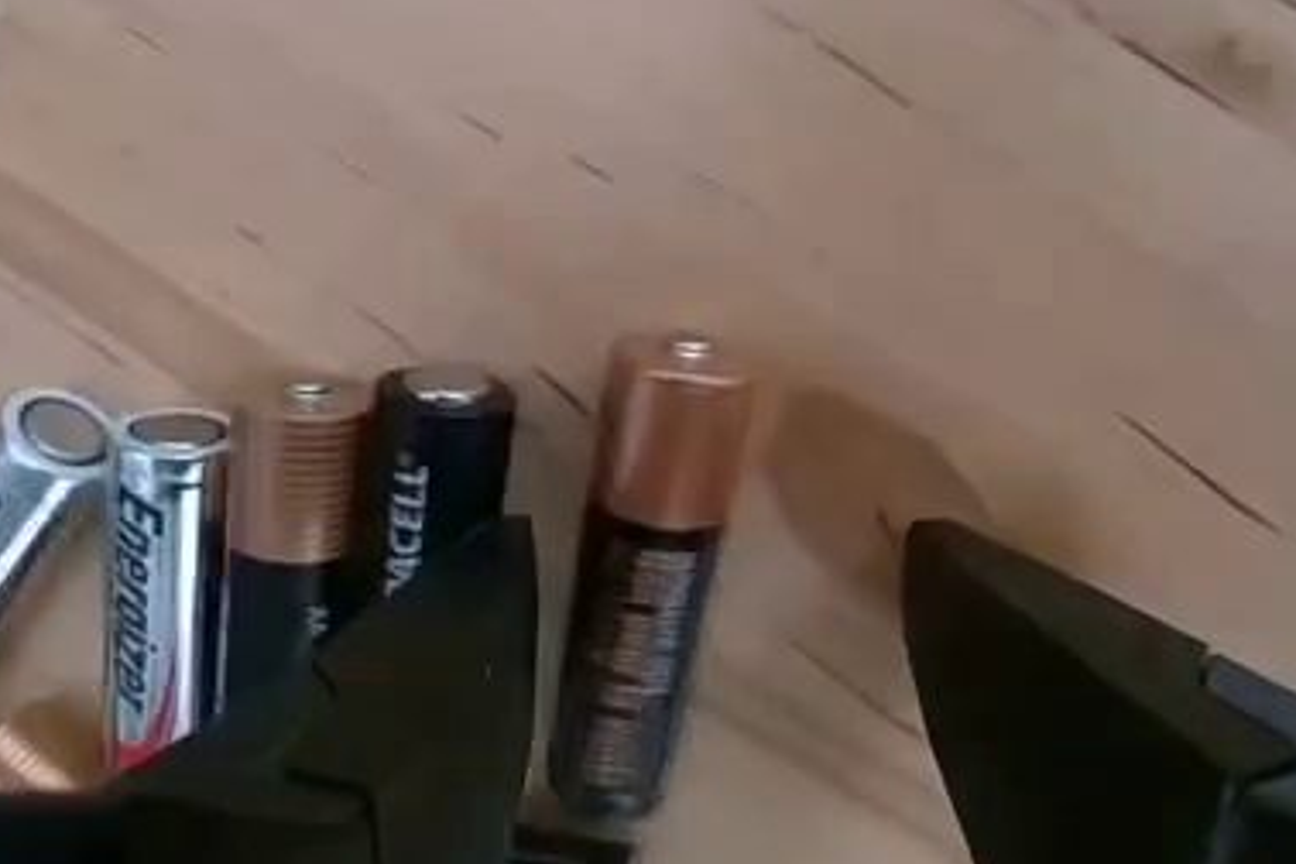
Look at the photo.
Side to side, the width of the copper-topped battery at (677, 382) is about 0.013 meters.
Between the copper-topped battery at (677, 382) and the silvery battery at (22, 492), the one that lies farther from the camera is the silvery battery.
